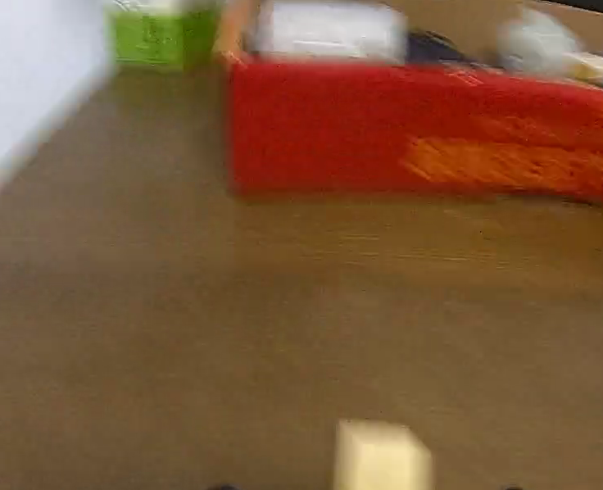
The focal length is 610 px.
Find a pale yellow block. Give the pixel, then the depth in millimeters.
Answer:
[383,488], 150 millimeters

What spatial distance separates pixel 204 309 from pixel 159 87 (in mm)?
267

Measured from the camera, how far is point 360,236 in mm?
276

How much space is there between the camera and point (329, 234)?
27.7 cm

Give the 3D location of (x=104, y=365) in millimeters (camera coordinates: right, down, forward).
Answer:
(-72, 41, 211)

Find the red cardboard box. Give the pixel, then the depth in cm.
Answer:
(484, 147), 27.4 cm

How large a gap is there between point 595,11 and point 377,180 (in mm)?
354

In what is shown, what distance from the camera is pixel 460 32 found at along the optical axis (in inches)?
17.98

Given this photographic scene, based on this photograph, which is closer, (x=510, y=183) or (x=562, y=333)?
(x=562, y=333)

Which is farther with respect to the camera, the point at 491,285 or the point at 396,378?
the point at 491,285

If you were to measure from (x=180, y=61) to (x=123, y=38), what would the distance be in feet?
0.188

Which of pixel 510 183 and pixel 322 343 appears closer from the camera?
pixel 322 343

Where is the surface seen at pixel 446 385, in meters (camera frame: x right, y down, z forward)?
(0.049, 0.047, 0.201)

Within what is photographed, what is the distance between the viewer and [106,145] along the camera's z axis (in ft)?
1.196

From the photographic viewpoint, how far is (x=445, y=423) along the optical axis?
0.188m

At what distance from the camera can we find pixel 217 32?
50.3 centimetres

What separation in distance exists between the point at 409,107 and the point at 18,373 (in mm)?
191

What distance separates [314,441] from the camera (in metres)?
0.183

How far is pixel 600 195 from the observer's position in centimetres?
29.4
